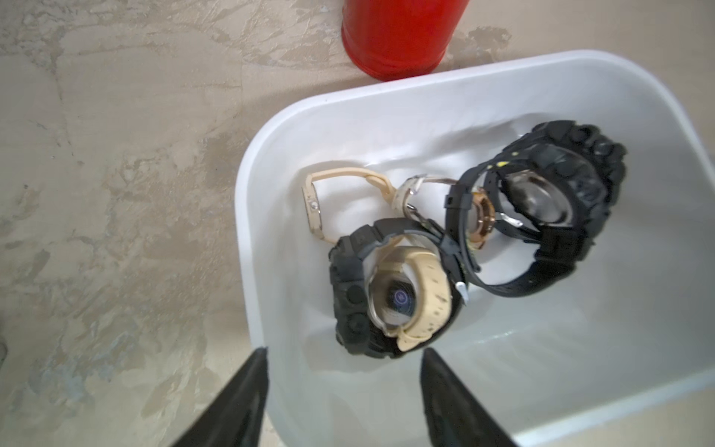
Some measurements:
1. How far does the black watch at column 557, row 173 lie from the point of view of this shot? Give it in mm.
About 132 mm.
2. Give me the side offset to the black watch at column 557, row 173, measured from the fingertips. Give it in mm.
Right by 112 mm.
3. For alignment with the black watch at column 557, row 173, how much vertical motion in the tool frame does the gripper need? Give it in mm.
Up by 48 mm.
